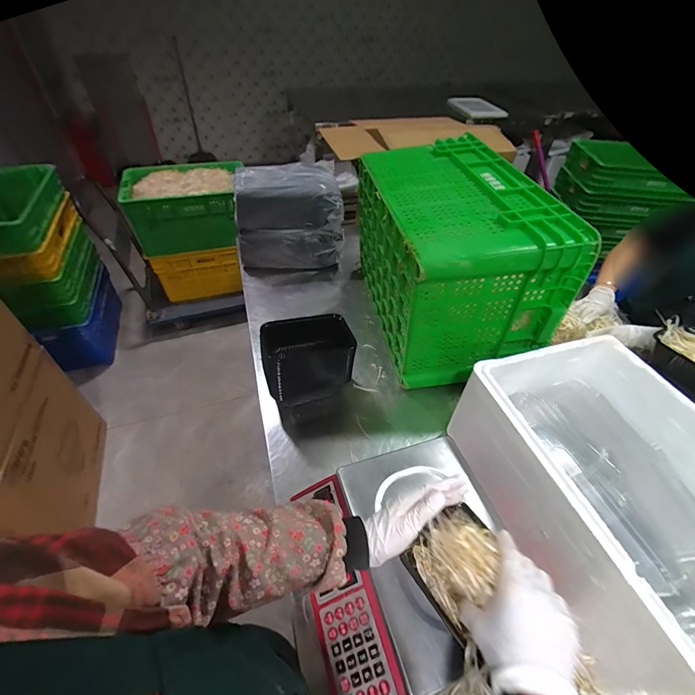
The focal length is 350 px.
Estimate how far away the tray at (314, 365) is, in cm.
77.9
